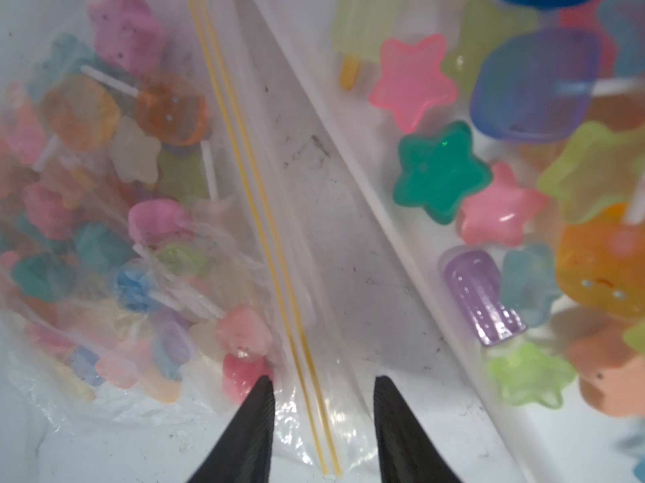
depth of the surface at (388, 30)
Give it in inches. 2.8
Need depth of the surface at (98, 441) from the camera. Give it in inches. 7.6
If I'm looking through this camera, how far away is the surface at (310, 240)? Give it in inches. 3.9
The surface at (380, 310) from the surface at (157, 236), distance? Give it in inches. 3.4
What's the depth to the surface at (257, 374)? Give it in inches. 4.5
